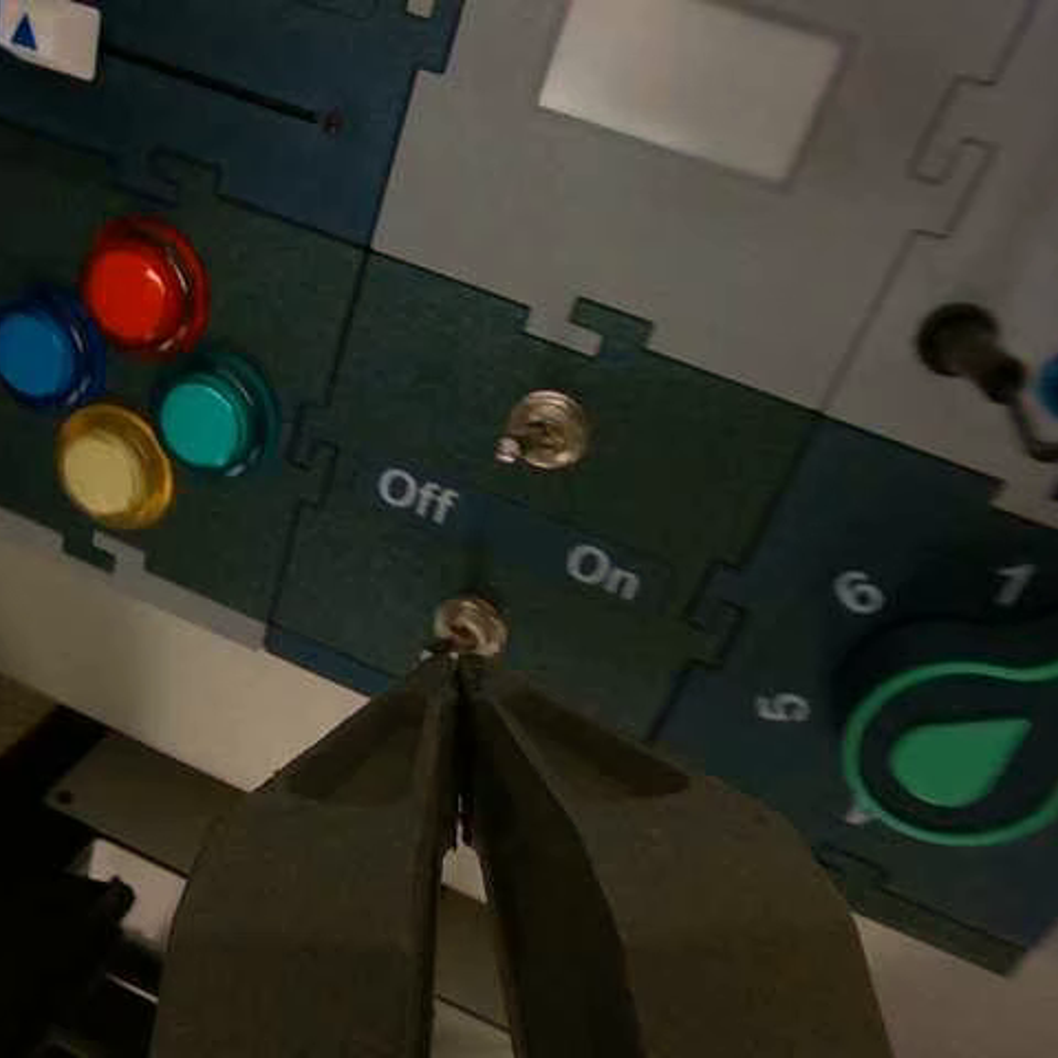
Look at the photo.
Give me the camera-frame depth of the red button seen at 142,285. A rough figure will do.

8 inches

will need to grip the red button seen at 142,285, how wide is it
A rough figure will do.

1 inch

